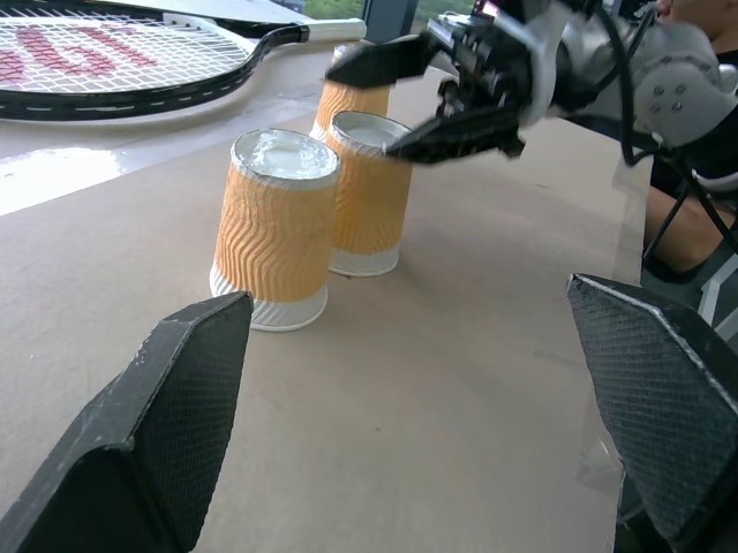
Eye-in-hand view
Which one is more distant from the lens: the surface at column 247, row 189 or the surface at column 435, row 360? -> surface at column 435, row 360
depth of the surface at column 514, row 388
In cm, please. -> 24.7
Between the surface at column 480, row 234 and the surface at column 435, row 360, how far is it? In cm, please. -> 15.5
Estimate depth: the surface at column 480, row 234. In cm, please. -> 37.1
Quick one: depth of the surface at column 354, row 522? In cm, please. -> 17.1
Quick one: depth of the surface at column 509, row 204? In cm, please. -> 42.5
